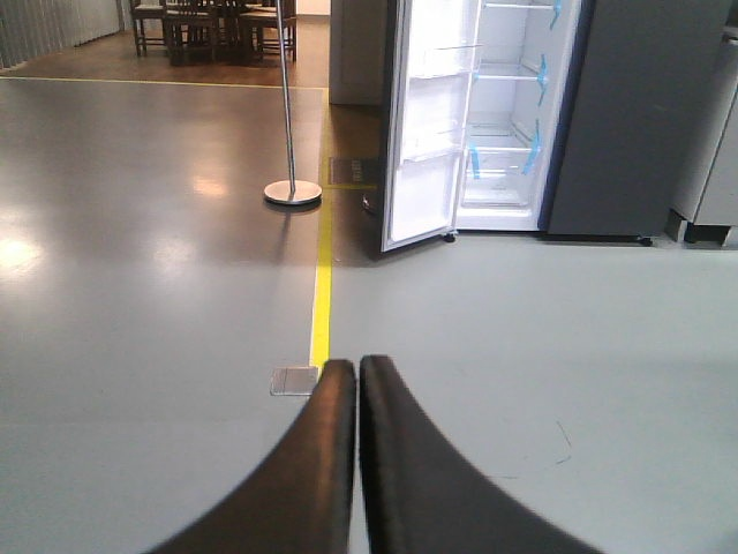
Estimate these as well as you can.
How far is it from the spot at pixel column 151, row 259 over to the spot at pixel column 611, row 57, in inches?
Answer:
about 69.5 in
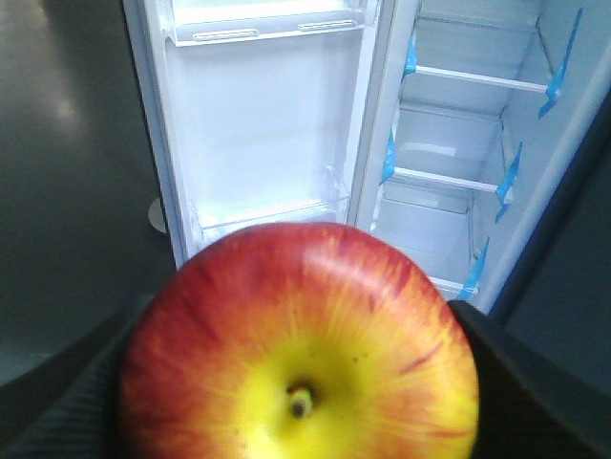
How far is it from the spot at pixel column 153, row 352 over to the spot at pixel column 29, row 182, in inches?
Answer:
about 87.9 in
